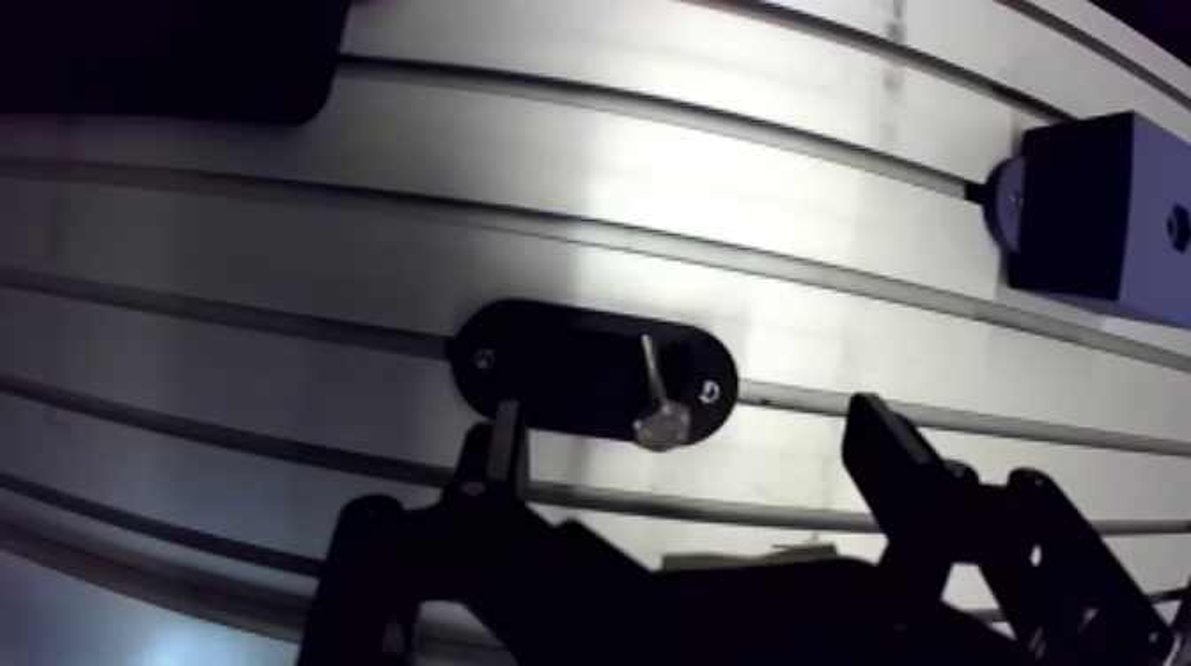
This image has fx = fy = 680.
How long do you think the black oval holder is, in centimetres?
Maybe 10.8 cm.
What width must the gripper clear to close on the black oval holder, in centimetres?
Around 4.4 cm across.
how far away is the slotted table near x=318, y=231 from the black oval holder near x=534, y=363
Give it in centimetres.
I get 9.5 cm.
Work out how far the slotted table is from the camera's viewpoint. Give it in centimetres.
23.8 cm or so.
